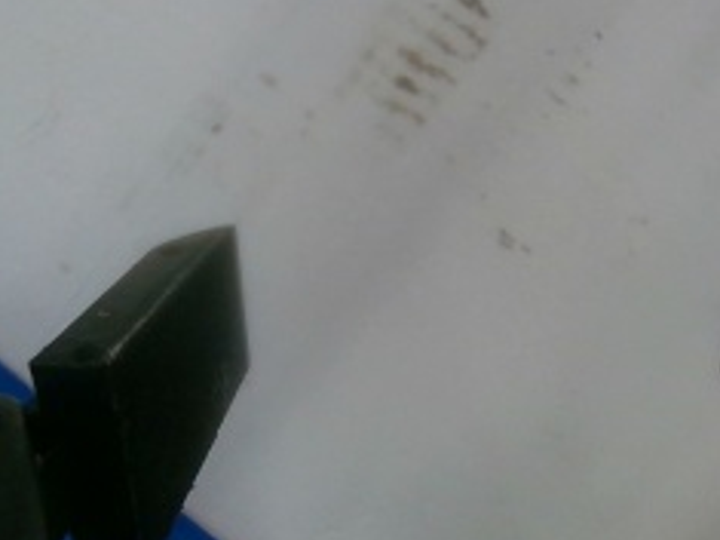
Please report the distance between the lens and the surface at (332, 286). The depth is 11.8 in.
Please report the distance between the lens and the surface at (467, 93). The depth is 11.2 in.
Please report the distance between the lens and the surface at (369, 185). The depth is 11.6 in.
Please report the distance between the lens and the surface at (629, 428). The depth is 11.4 in.
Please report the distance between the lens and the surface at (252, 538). The depth is 12.3 in.
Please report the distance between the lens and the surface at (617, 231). The depth is 11.1 in.
